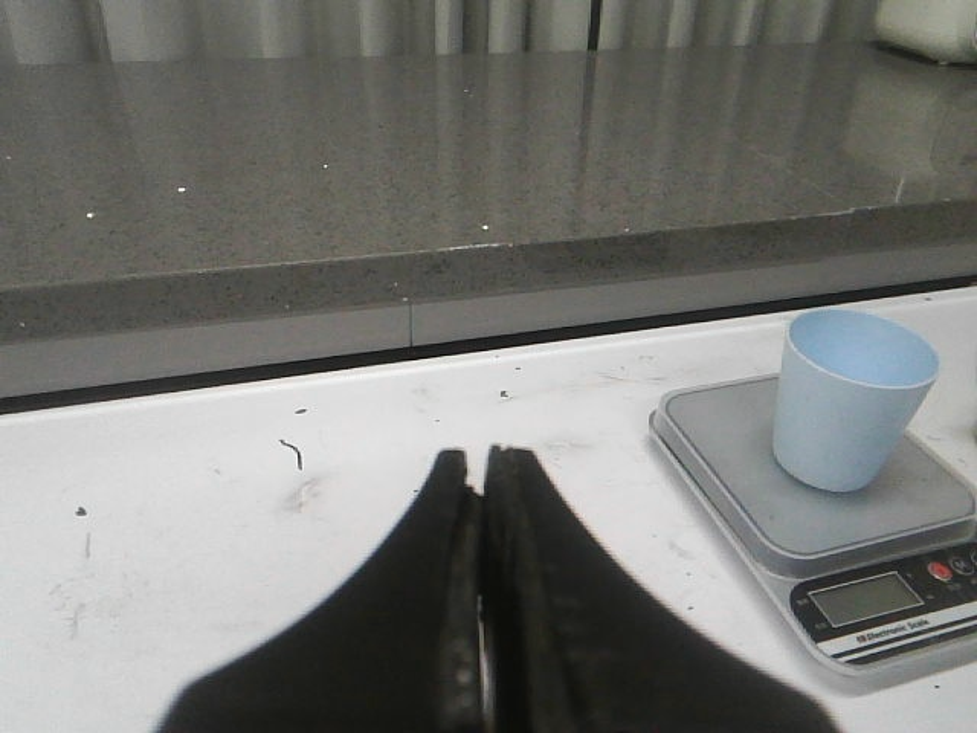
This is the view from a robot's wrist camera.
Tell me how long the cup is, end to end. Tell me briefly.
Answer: The span of the cup along its longest direction is 100 millimetres.
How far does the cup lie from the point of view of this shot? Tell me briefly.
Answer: The z-distance from the camera to the cup is 396 millimetres.
